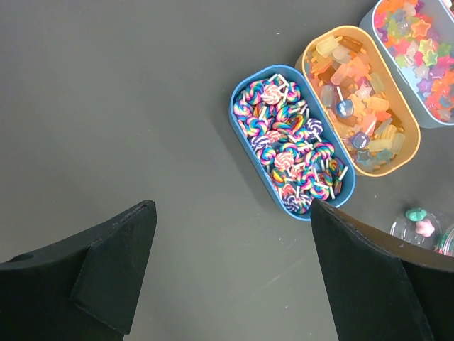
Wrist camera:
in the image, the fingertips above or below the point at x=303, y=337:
above
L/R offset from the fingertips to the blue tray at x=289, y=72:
0.069m to the right
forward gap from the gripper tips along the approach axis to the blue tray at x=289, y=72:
0.231m
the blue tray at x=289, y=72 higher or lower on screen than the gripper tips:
higher
